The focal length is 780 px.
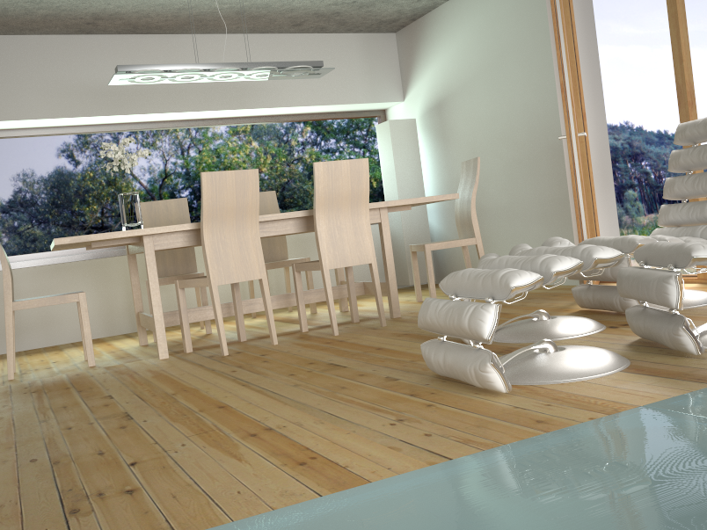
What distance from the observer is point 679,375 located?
2474mm

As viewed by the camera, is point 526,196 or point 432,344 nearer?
point 432,344

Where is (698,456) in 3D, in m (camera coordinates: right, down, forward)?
(0.76, 0.42, 1.70)

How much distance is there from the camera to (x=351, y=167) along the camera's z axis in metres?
4.59

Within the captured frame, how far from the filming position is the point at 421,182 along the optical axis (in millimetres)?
7113

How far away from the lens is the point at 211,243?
4349 millimetres

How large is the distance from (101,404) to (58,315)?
125 inches

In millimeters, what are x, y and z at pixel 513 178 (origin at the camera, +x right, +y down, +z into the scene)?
(1270, -682, 6149)

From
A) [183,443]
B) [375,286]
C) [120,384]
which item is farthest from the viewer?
[375,286]

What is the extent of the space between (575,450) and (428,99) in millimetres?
5626

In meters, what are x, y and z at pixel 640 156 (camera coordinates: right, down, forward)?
(7.17, -2.72, 19.37)

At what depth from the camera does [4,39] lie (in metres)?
6.06

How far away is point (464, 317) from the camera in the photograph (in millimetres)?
2564

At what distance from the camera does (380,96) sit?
7428mm

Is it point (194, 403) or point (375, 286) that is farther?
point (375, 286)

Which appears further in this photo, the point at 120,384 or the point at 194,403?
the point at 120,384

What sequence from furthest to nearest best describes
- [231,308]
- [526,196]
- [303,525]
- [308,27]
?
[308,27]
[526,196]
[231,308]
[303,525]

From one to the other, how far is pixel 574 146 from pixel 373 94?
3.03m

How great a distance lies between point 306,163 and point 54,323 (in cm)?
276

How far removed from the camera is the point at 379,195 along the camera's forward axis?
311 inches

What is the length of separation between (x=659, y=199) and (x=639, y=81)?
3.00 meters

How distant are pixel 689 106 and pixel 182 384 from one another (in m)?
3.41

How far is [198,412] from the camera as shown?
2871 mm
